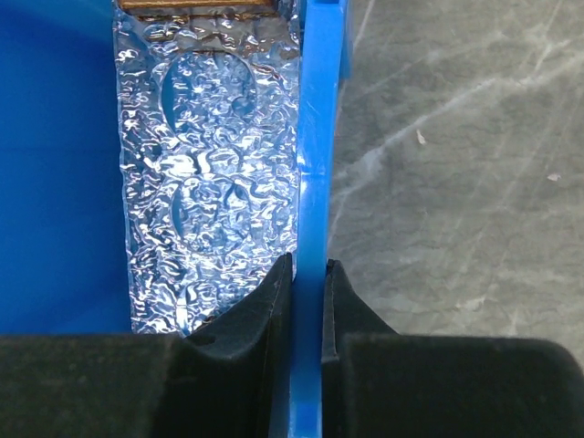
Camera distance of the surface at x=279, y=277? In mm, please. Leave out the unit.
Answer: 120
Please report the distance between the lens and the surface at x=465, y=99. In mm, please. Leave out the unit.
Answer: 209
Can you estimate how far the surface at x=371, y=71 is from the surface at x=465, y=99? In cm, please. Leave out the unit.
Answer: 5.4
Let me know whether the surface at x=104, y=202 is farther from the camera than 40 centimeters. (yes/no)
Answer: no
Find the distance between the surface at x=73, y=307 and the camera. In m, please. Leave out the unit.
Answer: 0.211
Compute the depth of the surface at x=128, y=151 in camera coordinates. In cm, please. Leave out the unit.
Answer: 16.8
